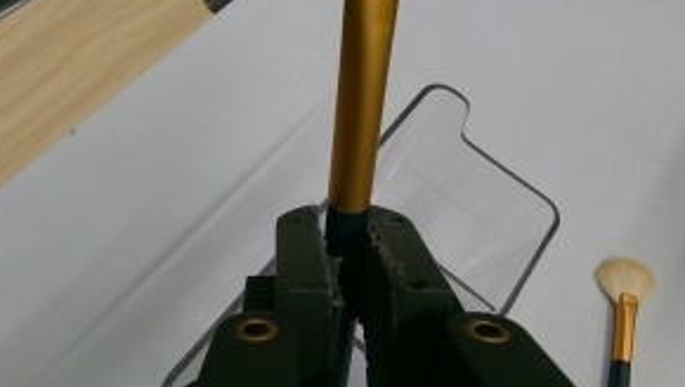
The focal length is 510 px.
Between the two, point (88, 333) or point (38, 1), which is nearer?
point (88, 333)

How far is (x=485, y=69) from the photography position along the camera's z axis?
327mm

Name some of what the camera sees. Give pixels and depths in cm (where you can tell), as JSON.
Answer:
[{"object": "clear acrylic organizer", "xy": [490, 201]}, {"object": "makeup brush", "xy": [364, 100], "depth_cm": 8.7}]

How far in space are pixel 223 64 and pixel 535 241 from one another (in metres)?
0.192

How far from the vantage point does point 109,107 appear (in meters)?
0.258

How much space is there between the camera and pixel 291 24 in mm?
310

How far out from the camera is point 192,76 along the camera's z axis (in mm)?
278

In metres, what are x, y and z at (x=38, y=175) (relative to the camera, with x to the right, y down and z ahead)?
(-0.145, -0.009, 0.233)

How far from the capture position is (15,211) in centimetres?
22.2

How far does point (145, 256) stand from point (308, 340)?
0.172 metres

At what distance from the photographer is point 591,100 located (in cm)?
33.5

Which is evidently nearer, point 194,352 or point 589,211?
point 194,352

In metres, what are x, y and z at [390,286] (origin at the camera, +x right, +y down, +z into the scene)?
(0.007, 0.015, 0.081)

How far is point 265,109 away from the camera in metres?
0.279

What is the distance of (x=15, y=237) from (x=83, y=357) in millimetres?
65

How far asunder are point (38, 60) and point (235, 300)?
19.1 centimetres

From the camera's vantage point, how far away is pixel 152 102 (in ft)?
0.871

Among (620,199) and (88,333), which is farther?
(620,199)
